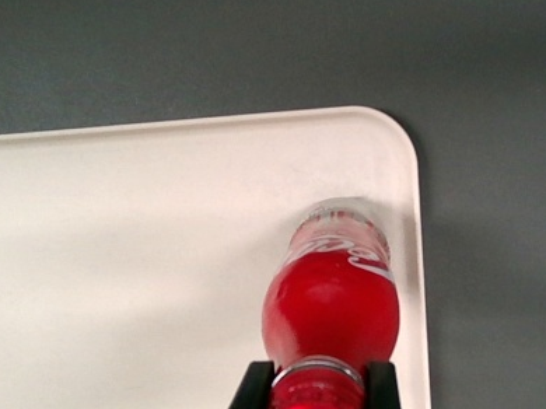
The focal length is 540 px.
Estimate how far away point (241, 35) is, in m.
0.297
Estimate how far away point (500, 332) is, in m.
0.311
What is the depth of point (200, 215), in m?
0.310
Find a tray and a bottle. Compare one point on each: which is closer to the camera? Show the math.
Tray: at (84, 271), depth: about 31.9 cm
Bottle: at (331, 301), depth: about 16.4 cm
Depths: 16.4 < 31.9
Closer: bottle
